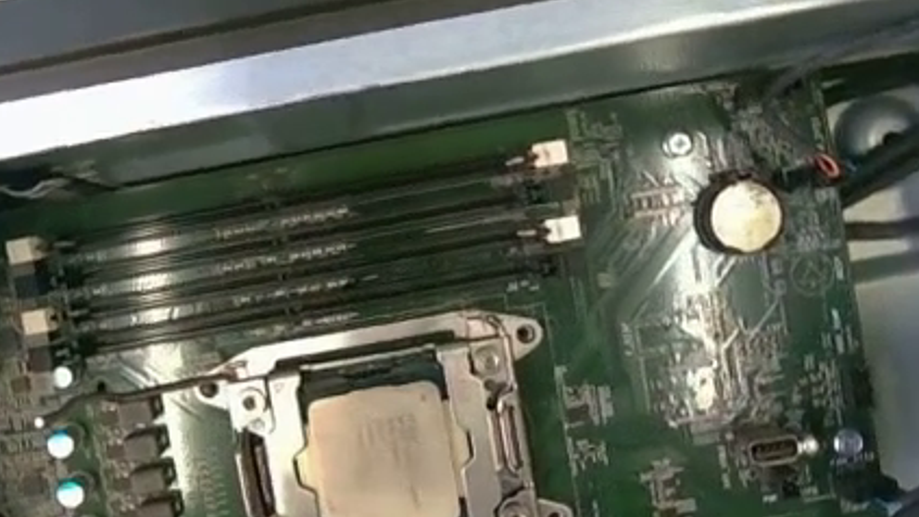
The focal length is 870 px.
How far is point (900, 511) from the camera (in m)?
0.225
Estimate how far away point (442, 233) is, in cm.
24.9
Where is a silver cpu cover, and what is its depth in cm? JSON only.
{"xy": [381, 435], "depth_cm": 24.6}
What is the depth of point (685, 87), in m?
0.247
